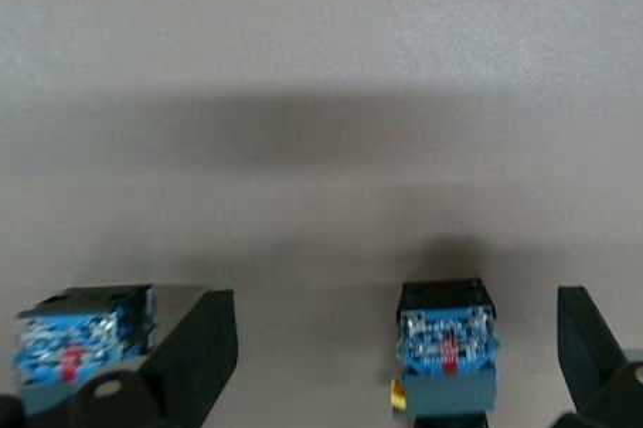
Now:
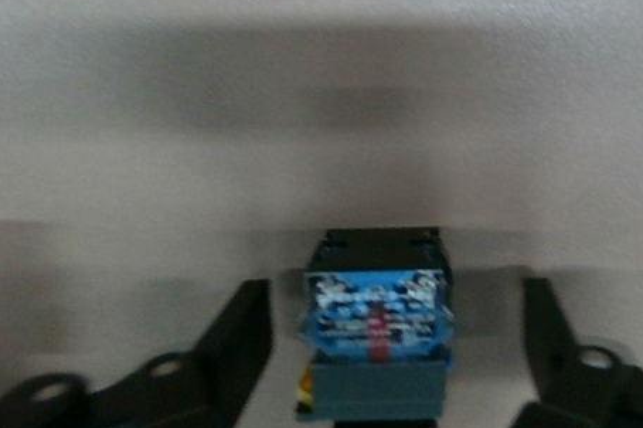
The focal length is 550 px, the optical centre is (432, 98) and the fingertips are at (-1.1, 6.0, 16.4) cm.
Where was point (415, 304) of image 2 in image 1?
[473, 330]
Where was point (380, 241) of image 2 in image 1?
[444, 288]
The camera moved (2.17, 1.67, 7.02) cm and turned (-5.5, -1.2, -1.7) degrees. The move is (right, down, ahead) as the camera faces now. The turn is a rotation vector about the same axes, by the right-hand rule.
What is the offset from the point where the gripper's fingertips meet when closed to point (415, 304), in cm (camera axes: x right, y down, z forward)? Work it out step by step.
In image 1: (473, 330)
Lens distortion: small
With the camera's turn undone = (473, 330) rotated by (5.5, 1.2, 1.7) degrees = (477, 272)
Parallax in x = 477 - 415 = 62 px
Pixels from centre = 477 - 432 = 45 px
Depth = (focal length × move right - pixels from centre × move ahead) / parallax = (550 × 2.17 - 45 × 7.02) / 62 = (1193.5 - 315.9) / 62 = 877.6 / 62 = 14.2 cm
Right of the camera = (x - centre x) × depth / focal length = (415 - 432) × 14.2 / 550 = -0.4 cm
Down from the camera = (y - centre y) × depth / focal length = (304 - 98) × 14.2 / 550 = 5.3 cm
Offset = (right, down, depth) - fingertips = (-0.4, 5.3, 14.2) - (-1.1, 6.0, 16.4) = (0.7, -0.7, -2.2) cm
Between the fingers? yes
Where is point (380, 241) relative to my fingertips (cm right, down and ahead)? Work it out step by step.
In image 1: (444, 288)
Lens distortion: small
With the camera's turn undone = (444, 288) rotated by (5.5, 1.2, 1.7) degrees = (450, 231)
Parallax in x = 450 - 380 = 70 px
Pixels from centre = 450 - 432 = 18 px
Depth = (focal length × move right - pixels from centre × move ahead) / parallax = (550 × 2.17 - 18 × 7.02) / 70 = (1193.5 - 126.36) / 70 = 1067.14 / 70 = 15.2 cm
Right of the camera = (x - centre x) × depth / focal length = (380 - 432) × 15.2 / 550 = -1.4 cm
Down from the camera = (y - centre y) × depth / focal length = (241 - 98) × 15.2 / 550 = 4.0 cm
Offset = (right, down, depth) - fingertips = (-1.4, 4.0, 15.2) - (-1.1, 6.0, 16.4) = (-0.3, -2.0, -1.2) cm
Between the fingers? no
